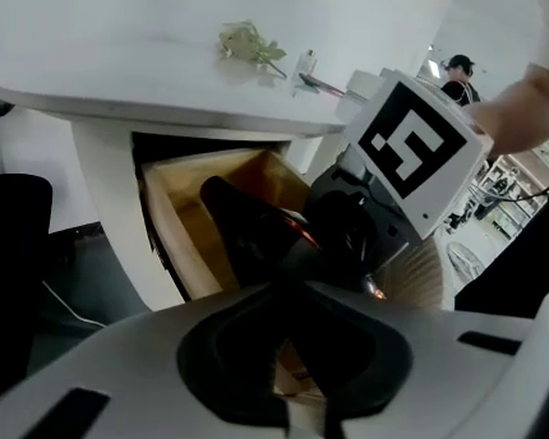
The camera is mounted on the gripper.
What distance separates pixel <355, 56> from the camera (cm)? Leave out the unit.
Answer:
78.7
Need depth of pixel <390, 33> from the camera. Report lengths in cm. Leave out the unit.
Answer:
80.7
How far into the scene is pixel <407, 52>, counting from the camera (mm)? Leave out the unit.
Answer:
1050
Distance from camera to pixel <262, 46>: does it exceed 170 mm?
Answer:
yes
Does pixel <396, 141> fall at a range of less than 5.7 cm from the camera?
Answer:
no
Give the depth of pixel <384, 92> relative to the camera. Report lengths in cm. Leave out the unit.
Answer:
10.5
